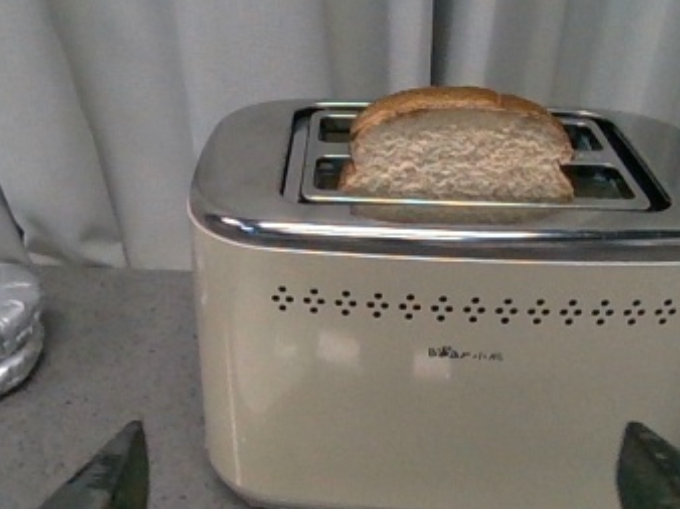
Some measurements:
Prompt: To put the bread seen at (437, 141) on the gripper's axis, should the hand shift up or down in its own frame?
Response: Down.

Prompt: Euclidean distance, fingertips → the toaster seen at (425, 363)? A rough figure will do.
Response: 0.26 m.

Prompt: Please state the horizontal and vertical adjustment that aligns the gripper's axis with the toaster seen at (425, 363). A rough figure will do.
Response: Right by 0.05 m, down by 0.14 m.

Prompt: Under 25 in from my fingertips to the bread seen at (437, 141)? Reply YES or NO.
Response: YES.

